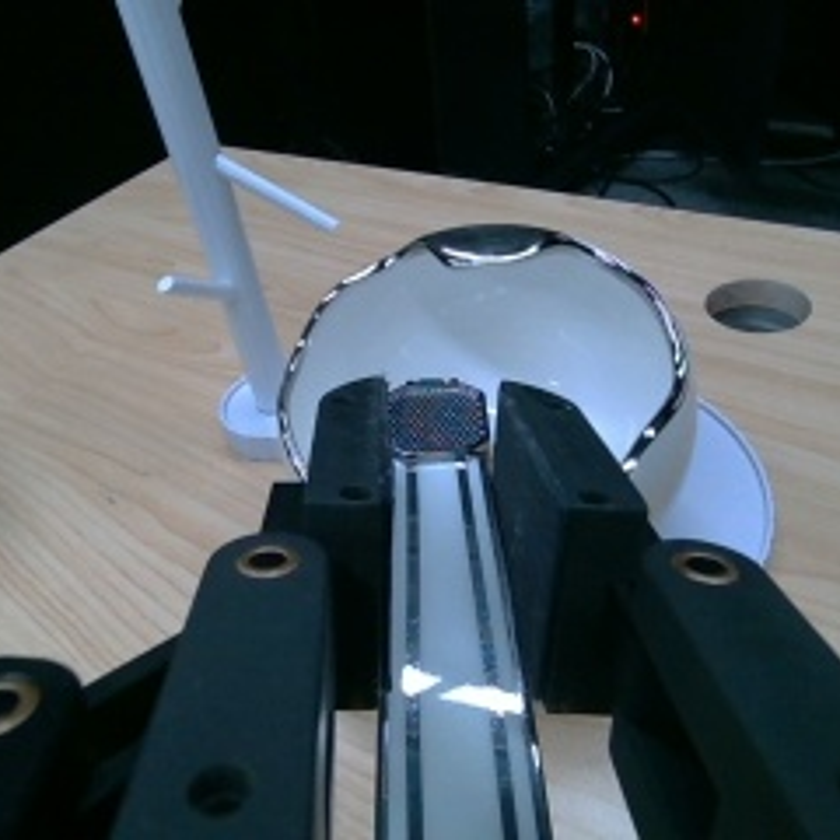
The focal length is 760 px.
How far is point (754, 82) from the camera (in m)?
1.322
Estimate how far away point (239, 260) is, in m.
0.325
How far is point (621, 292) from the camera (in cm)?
24.8
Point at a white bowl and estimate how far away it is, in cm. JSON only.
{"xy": [498, 302], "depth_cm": 29.6}
